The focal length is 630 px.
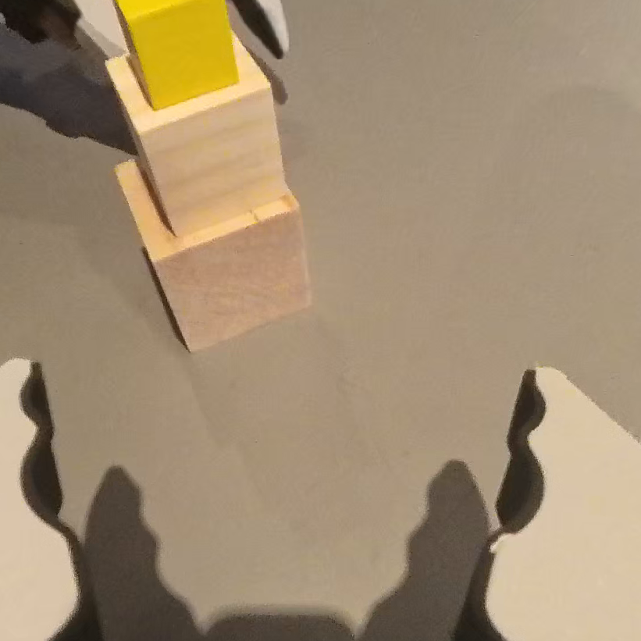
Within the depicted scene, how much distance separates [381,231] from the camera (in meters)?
0.268

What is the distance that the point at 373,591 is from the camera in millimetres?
178

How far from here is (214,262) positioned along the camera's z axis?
0.684 ft

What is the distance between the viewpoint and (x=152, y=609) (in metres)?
0.177

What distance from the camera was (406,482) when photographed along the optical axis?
19.9 cm

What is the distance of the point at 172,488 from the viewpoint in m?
0.202

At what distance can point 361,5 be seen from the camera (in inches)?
14.74

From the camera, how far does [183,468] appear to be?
206 mm

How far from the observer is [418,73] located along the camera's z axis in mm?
333
